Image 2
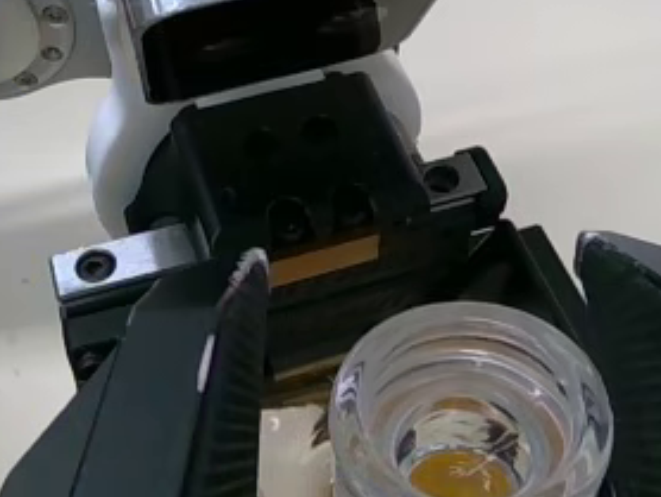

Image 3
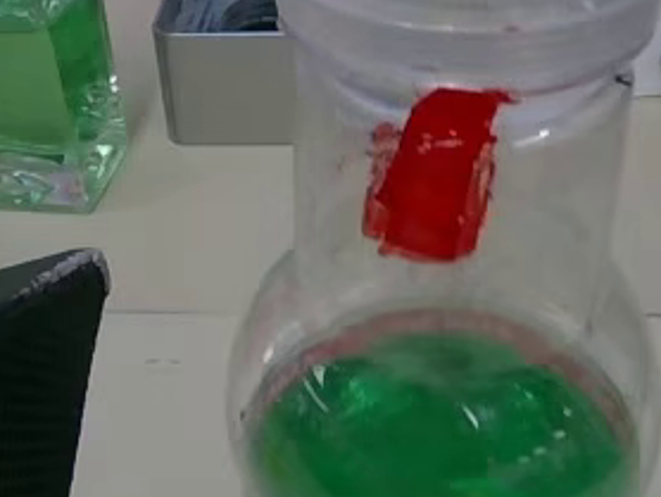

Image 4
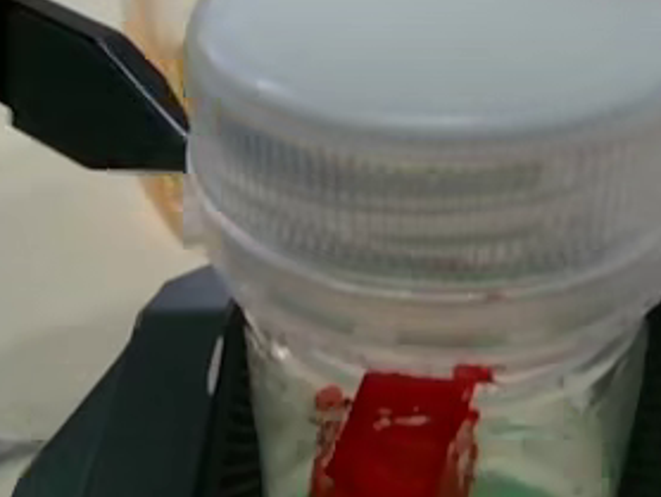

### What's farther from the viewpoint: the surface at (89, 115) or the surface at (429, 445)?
the surface at (89, 115)

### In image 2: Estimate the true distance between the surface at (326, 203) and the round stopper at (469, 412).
4.9 centimeters

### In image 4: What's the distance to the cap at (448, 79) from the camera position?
5.9 centimeters

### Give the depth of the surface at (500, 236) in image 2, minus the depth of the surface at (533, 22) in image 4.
9.0 centimeters

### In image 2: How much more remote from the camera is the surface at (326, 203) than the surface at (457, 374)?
3.9 centimeters

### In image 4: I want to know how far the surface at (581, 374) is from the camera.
7.1 centimeters

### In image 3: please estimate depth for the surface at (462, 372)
11.6 centimeters

